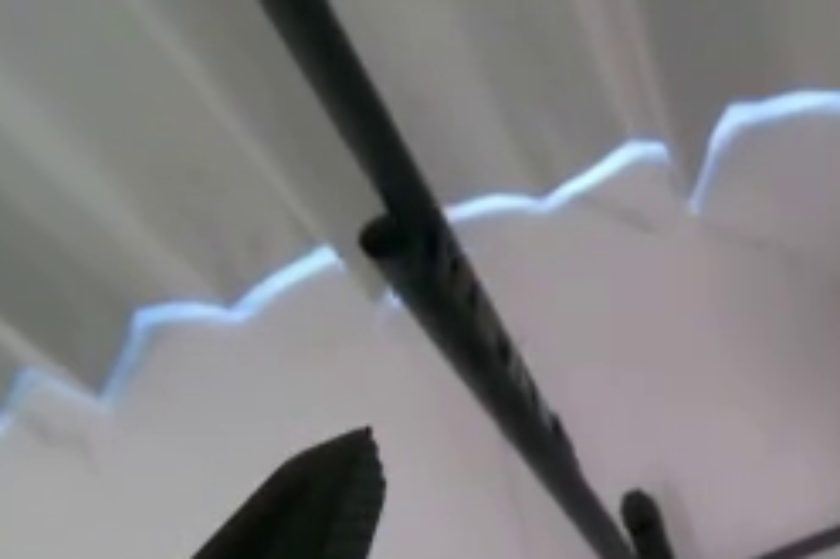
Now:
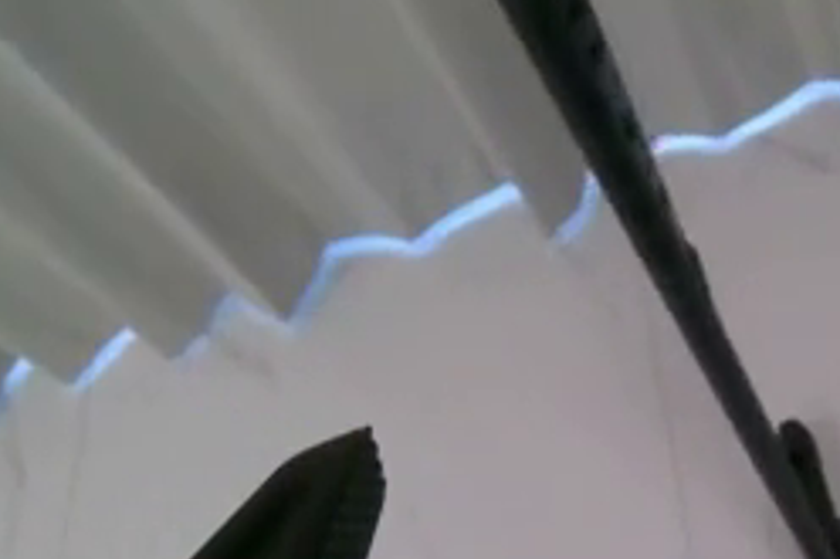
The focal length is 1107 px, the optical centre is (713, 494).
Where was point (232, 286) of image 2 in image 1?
[29, 362]
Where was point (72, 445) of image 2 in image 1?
out of view
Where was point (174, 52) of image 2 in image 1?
out of view
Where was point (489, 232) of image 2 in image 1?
[311, 295]
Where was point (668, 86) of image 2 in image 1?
[485, 148]
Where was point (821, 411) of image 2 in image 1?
[661, 477]
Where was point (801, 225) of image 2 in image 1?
[627, 287]
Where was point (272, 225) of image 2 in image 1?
[75, 300]
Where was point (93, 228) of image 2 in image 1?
out of view
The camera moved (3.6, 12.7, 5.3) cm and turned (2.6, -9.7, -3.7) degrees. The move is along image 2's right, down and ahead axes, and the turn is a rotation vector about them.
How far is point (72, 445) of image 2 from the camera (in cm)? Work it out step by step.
In image 1: out of view, so can't triangulate
Depth ≈ 145.0 cm
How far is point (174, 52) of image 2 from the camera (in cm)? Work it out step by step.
In image 1: out of view, so can't triangulate
Depth ≈ 117.1 cm
